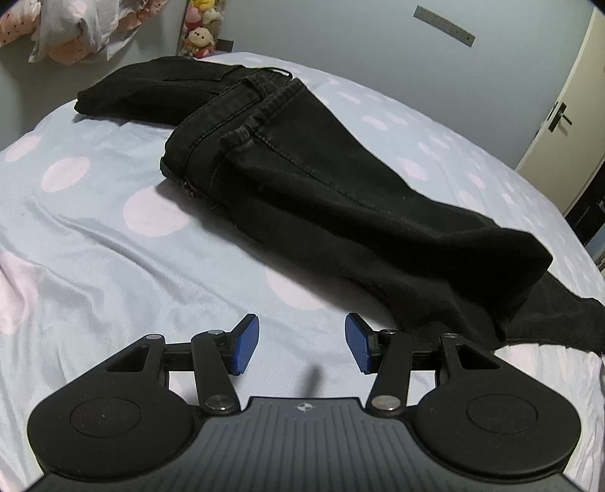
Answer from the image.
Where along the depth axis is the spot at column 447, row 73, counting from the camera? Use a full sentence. In camera coordinates, the spot at column 447, row 73 has a depth of 133.9 centimeters.
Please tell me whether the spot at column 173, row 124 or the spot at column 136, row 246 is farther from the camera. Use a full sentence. Between the spot at column 173, row 124 and the spot at column 136, row 246, the more distant from the lens is the spot at column 173, row 124.
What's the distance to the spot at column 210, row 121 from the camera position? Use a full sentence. From the viewpoint of this photo, the spot at column 210, row 121 is 22.4 centimeters away.
